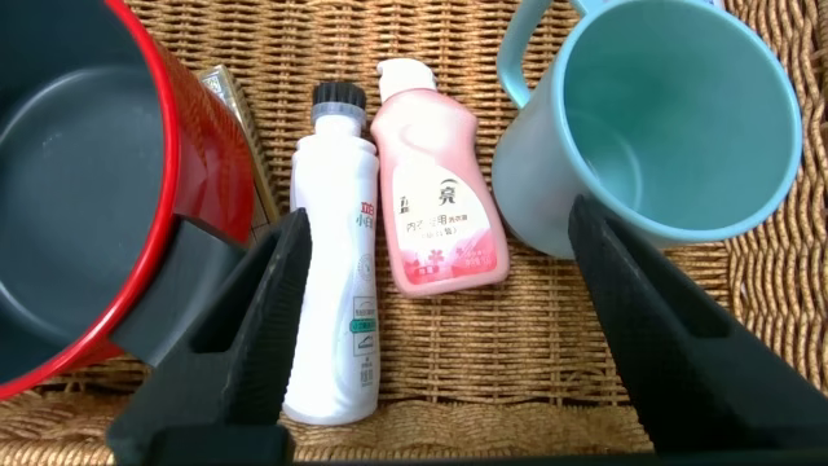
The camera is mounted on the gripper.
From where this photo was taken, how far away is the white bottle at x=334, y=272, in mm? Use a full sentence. The white bottle at x=334, y=272 has a depth from the camera of 179 mm.
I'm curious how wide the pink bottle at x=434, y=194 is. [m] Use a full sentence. The width across the pink bottle at x=434, y=194 works out to 0.047 m.
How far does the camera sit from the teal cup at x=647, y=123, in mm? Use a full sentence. Along the camera's viewing axis, the teal cup at x=647, y=123 is 178 mm out.
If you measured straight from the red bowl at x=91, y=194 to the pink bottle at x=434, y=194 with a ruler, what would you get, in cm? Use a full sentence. The vector from the red bowl at x=91, y=194 to the pink bottle at x=434, y=194 has a length of 14.4 cm.
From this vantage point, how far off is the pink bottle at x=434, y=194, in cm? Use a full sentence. Along the camera's viewing axis, the pink bottle at x=434, y=194 is 18.4 cm out.
